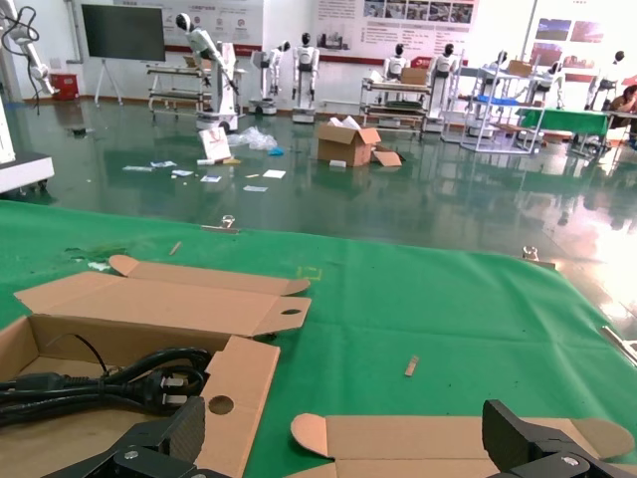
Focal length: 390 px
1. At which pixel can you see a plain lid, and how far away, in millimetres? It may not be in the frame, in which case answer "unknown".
(468, 438), 356 mm
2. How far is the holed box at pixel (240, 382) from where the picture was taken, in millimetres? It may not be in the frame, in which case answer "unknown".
330
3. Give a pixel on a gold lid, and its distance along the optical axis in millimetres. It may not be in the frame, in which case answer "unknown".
unknown
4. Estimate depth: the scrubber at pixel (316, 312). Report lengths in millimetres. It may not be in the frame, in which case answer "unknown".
unknown
